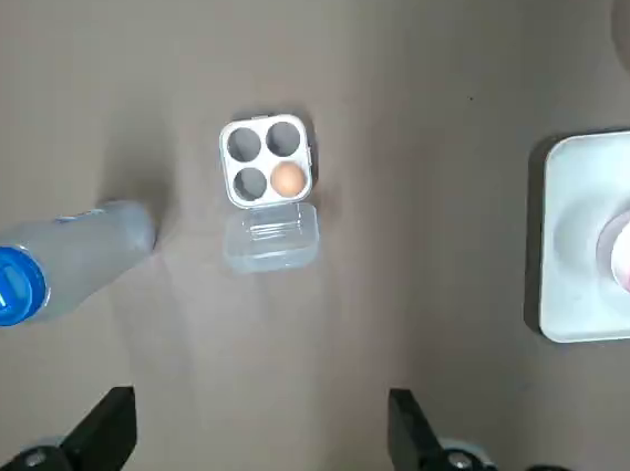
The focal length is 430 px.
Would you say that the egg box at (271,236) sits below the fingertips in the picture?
No.

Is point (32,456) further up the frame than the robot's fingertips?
No.

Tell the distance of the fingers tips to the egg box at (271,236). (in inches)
15.2in.

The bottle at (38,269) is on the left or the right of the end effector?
Left.

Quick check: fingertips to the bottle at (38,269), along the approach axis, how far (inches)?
7.2in.

